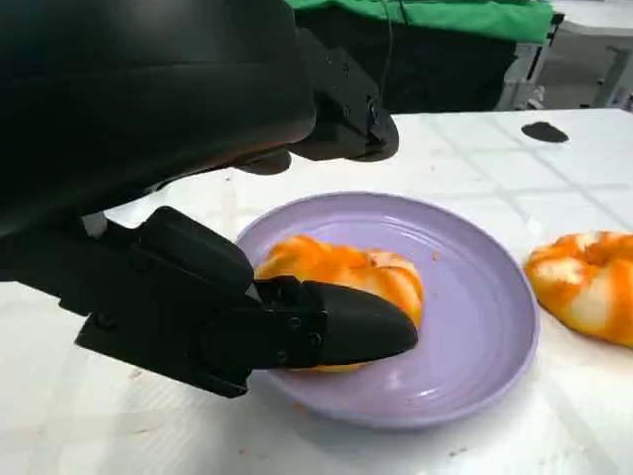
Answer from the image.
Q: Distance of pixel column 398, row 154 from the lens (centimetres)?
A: About 46.2 cm.
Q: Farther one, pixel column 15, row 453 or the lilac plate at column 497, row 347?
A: The lilac plate at column 497, row 347.
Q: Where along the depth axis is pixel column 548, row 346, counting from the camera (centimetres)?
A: About 24.9 cm.
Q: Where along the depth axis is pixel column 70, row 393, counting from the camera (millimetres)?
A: About 213 mm.
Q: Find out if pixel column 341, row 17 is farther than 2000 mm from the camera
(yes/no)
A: No.
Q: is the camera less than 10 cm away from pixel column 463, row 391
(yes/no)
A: No.
